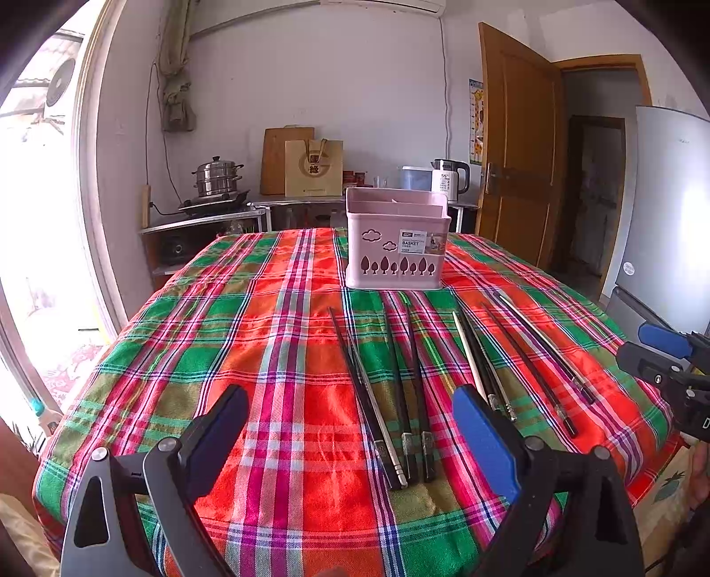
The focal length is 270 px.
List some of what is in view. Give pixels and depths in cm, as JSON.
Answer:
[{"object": "wooden door", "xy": [517, 147], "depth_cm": 117.3}, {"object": "steamer pot", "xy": [218, 178], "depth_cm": 120.3}, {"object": "kettle", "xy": [449, 175], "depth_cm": 121.5}, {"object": "pink utensil basket", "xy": [396, 239], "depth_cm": 36.3}, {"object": "paper bag", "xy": [314, 167], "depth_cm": 130.0}, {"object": "plaid-covered table", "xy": [231, 337], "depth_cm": 28.3}]

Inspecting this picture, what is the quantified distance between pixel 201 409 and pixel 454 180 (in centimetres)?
144.3

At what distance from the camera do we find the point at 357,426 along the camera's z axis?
0.624ft

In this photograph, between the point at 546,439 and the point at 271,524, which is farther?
the point at 546,439

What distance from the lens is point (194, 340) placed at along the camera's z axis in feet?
0.908

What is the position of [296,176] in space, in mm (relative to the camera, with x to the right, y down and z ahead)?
(-295, -710, 1306)

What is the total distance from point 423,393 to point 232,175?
1.493 meters

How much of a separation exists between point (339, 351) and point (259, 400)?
96 millimetres

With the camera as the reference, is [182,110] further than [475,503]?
Yes

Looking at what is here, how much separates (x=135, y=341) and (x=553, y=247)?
2.318 m

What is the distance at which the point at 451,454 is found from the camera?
0.165m

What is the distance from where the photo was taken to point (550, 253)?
1633 mm

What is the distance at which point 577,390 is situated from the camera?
201 mm

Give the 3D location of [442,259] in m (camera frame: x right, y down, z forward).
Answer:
(0.132, -0.075, 0.379)

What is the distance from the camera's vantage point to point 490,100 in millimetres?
1010

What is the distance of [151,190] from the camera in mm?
1114

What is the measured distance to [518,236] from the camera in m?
1.479

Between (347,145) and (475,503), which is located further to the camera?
(347,145)
